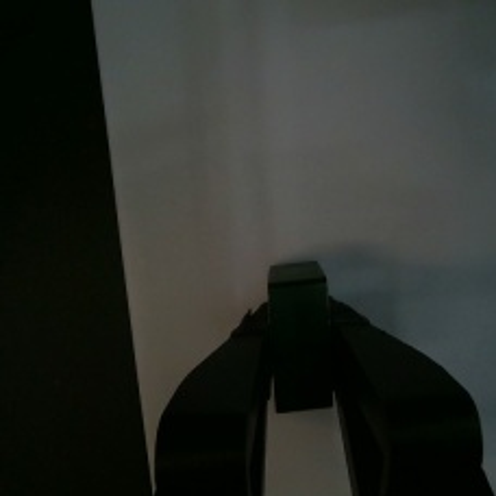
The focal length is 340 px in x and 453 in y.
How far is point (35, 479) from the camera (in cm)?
17.7
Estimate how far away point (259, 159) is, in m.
0.144
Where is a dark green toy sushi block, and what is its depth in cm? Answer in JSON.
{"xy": [299, 305], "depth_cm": 11.5}
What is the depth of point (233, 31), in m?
0.138
